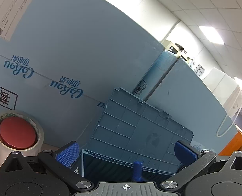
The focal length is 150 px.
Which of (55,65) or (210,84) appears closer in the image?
(55,65)

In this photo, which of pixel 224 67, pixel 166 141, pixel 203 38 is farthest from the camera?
pixel 224 67

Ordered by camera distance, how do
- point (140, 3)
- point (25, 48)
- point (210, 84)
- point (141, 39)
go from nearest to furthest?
point (25, 48), point (141, 39), point (210, 84), point (140, 3)

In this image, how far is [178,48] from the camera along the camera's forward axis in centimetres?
353.5

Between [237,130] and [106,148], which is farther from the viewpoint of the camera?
[237,130]

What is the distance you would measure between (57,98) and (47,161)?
15.7cm

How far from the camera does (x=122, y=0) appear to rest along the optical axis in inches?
121.47

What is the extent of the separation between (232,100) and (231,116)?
0.104 m

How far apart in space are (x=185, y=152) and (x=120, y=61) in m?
0.157

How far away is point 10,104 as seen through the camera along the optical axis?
0.648ft

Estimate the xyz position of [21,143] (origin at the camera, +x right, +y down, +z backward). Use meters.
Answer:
(-0.140, 0.060, -0.164)

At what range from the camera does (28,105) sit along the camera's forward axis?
0.210m

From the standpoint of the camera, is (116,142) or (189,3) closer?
(116,142)

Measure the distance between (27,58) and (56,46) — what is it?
0.048 metres

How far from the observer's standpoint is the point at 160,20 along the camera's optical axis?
136.01 inches

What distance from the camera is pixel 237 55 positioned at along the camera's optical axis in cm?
265.2

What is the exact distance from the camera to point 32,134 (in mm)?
191

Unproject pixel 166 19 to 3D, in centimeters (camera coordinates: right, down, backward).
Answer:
(119.5, -216.6, -345.3)

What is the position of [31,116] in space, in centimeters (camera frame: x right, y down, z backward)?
(-15.4, 3.0, -21.7)

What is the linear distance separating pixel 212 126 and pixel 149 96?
23.0cm

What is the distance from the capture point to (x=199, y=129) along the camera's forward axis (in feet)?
1.042

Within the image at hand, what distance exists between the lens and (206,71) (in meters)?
4.274

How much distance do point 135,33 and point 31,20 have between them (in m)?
0.150
